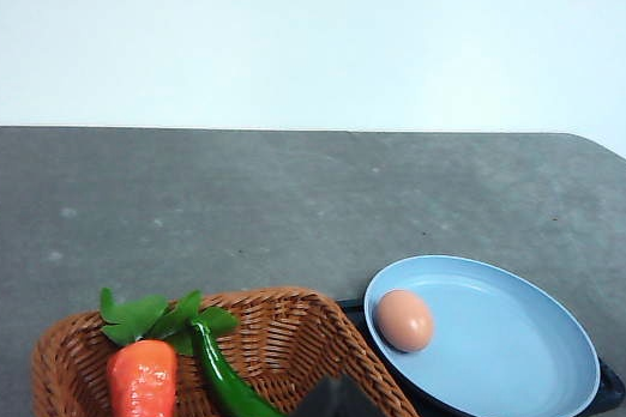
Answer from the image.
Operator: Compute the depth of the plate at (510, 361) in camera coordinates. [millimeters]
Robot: 482 mm
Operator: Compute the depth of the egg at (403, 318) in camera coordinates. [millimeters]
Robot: 442 mm
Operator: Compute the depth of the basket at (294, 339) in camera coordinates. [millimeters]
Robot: 403 mm
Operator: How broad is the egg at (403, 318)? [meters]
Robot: 0.053 m
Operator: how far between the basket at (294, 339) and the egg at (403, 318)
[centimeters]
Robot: 9.5 cm
